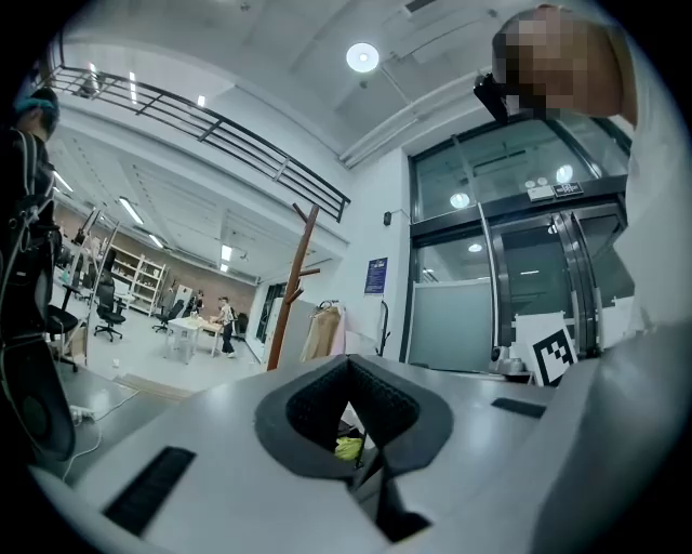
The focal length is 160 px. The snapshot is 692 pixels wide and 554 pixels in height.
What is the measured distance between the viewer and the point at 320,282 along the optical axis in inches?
119.62

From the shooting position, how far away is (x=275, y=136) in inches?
91.63

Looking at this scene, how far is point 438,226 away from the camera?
1891 millimetres

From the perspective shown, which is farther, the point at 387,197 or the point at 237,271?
the point at 237,271

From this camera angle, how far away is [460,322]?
146.7cm

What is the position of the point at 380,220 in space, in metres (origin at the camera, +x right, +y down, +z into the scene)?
(0.514, -0.857, 2.385)

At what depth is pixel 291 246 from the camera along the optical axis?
3454 mm

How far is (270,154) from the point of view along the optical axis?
2223mm

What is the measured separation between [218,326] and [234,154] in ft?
14.478

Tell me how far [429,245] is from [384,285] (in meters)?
0.883

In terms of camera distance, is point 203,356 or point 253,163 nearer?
point 253,163

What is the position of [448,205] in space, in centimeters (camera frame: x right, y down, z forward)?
(149.3, -104.7, 205.5)

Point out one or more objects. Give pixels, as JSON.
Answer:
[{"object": "floor", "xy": [141, 361]}]

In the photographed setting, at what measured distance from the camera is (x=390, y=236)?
2114 millimetres

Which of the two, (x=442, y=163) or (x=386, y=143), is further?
(x=386, y=143)

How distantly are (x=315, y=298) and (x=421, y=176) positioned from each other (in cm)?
304.4

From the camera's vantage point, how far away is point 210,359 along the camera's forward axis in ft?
10.033

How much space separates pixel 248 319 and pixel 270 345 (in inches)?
150.00
